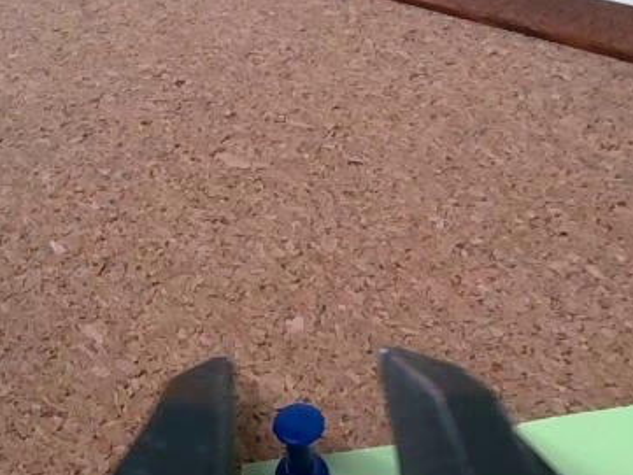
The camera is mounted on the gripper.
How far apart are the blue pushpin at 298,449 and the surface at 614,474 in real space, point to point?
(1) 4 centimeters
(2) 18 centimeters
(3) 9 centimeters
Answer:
1
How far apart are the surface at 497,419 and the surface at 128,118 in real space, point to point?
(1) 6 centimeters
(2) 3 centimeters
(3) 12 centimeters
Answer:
3
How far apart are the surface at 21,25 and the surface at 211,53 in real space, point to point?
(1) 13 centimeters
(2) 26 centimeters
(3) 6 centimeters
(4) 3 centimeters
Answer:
3
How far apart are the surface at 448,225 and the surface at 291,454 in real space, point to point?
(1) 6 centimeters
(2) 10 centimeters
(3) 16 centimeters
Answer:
1
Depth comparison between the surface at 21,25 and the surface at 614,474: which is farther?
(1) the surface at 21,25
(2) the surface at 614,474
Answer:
1
